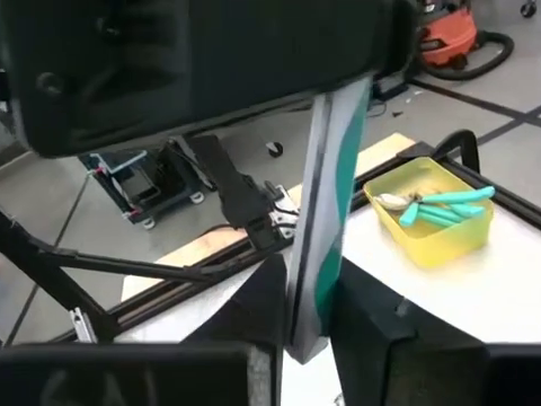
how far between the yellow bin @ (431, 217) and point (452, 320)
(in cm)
It's about 17.0 cm.
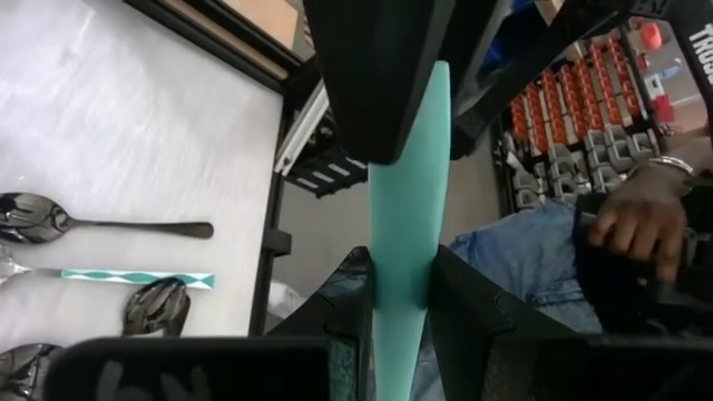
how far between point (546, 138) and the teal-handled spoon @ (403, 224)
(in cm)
It's about 350.7 cm.
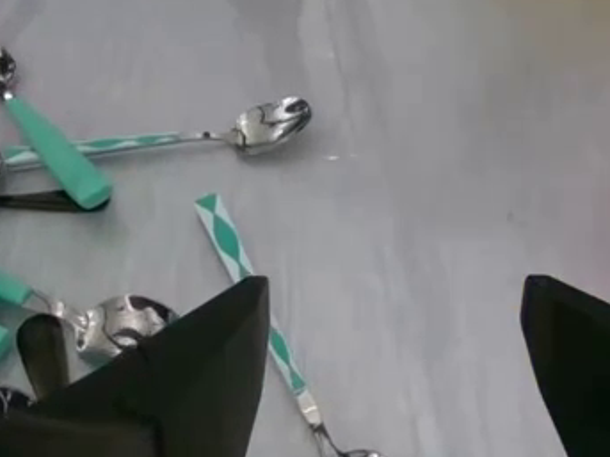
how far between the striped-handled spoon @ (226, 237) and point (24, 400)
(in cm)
It's about 11.2 cm.
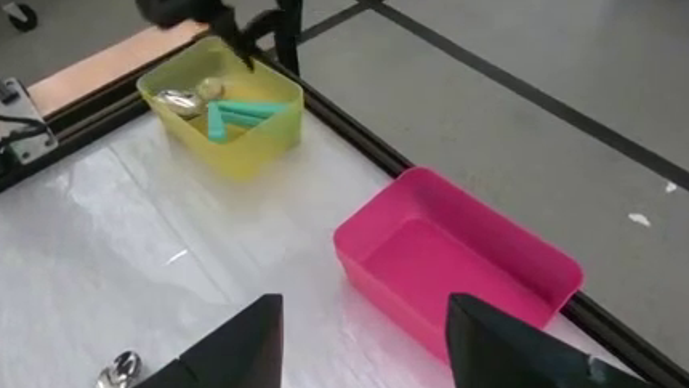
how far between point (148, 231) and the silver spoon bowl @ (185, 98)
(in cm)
It's about 18.4 cm.
